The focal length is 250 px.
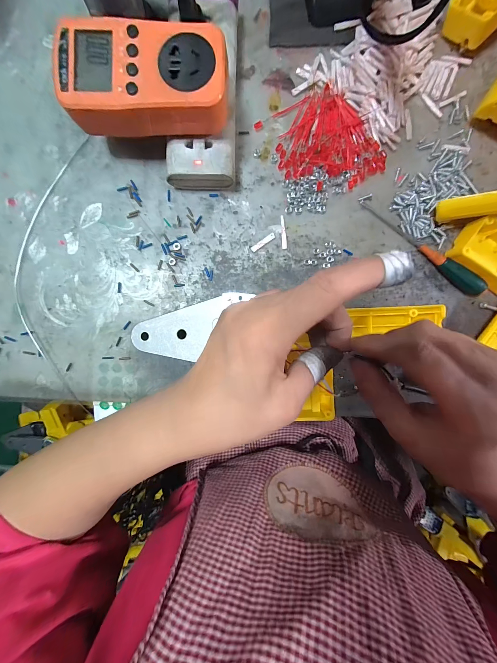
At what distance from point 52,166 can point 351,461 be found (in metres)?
0.482

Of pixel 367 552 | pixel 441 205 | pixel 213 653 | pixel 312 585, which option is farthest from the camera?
pixel 441 205

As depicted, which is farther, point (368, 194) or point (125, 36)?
point (368, 194)

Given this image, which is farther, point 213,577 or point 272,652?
point 213,577

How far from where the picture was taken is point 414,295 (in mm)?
258

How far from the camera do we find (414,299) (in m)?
0.257

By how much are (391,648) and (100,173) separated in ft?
1.368

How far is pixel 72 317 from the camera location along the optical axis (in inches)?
9.66

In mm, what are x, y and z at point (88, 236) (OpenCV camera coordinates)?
(-157, -93, 244)

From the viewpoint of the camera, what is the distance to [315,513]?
229 millimetres

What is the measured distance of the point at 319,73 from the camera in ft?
0.803

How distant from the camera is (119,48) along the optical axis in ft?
0.598

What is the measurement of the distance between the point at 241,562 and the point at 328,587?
0.200 feet

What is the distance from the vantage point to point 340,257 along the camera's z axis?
0.255 metres

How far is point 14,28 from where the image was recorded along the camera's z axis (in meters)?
0.239

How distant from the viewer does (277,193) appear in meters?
0.250

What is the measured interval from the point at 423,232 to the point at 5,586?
0.422 m

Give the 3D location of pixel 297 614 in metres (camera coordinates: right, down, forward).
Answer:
(0.029, 0.170, 0.150)

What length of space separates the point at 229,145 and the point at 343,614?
35.4cm

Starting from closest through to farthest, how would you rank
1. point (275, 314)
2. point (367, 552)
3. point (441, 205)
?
1. point (275, 314)
2. point (367, 552)
3. point (441, 205)

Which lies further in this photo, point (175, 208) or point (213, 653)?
point (175, 208)

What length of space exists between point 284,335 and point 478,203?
240 millimetres

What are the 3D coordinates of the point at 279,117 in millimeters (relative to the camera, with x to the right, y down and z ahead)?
(31, -215, 249)
